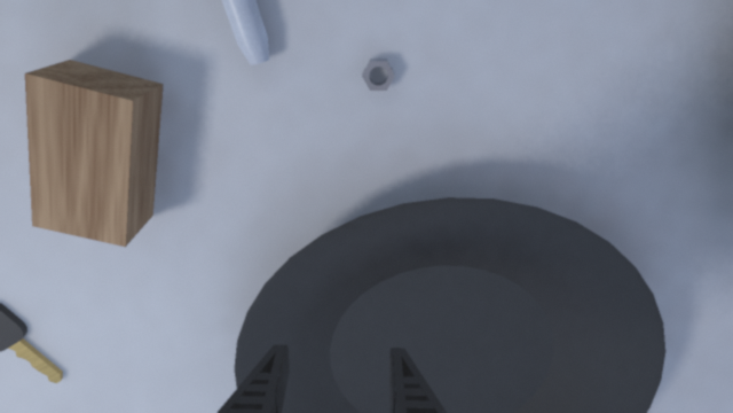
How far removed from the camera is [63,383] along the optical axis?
0.231 meters

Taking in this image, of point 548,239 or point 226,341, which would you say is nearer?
point 548,239

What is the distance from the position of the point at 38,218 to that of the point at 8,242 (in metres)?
0.048

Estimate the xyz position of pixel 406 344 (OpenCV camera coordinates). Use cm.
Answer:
(1.7, 6.1, 21.3)

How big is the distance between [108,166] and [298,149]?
6.3 cm

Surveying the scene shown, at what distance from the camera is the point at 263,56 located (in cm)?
15.5

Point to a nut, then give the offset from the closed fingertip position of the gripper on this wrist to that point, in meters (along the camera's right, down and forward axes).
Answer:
(381,84), offset (0.014, -0.088, 0.012)

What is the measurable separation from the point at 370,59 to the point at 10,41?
0.395 ft

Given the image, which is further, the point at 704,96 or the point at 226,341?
the point at 226,341

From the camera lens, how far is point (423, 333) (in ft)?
0.688

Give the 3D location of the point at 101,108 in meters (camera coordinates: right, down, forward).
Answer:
(-0.081, -0.030, 0.147)

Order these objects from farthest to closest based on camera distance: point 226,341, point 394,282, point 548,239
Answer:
point 226,341 > point 394,282 > point 548,239

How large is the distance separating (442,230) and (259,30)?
0.091 meters

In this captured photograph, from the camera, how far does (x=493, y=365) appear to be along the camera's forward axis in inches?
8.56

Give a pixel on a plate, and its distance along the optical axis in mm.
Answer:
(460, 313), 205 mm

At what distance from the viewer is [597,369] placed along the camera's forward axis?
0.208 meters

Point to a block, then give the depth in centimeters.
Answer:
(92,150), 15.3 centimeters

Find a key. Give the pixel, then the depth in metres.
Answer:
[22, 348], 0.218 metres

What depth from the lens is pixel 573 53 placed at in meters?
0.161

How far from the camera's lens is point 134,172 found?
0.161m

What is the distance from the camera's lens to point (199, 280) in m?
0.204
